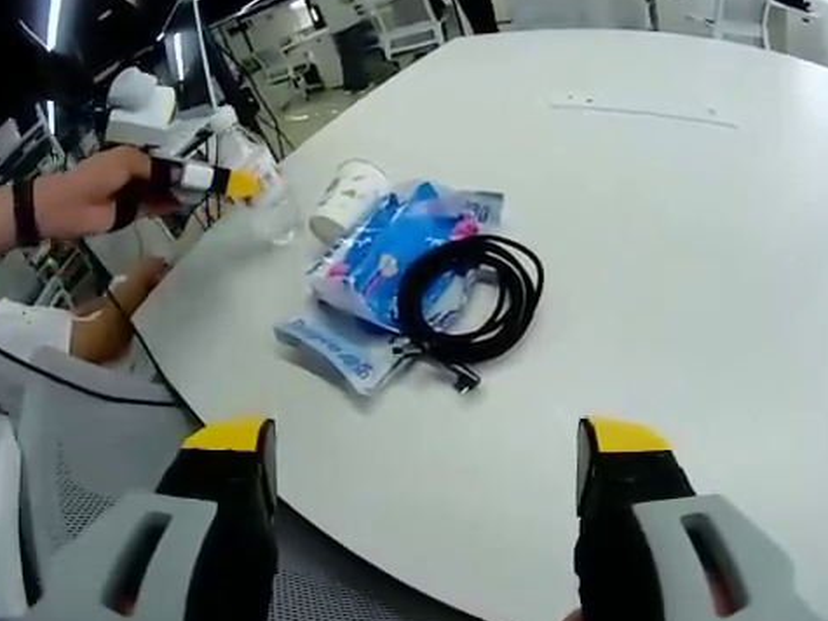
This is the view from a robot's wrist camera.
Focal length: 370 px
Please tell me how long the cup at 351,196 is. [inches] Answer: approx. 3.7 in
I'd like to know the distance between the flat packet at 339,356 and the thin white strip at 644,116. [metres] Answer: approx. 0.486 m
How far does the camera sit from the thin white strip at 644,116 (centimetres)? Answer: approx. 41.5 cm
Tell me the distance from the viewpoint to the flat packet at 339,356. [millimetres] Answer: approx. 260 mm
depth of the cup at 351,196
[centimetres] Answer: approx. 35.9 cm
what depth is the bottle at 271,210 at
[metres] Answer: approx. 0.390 m
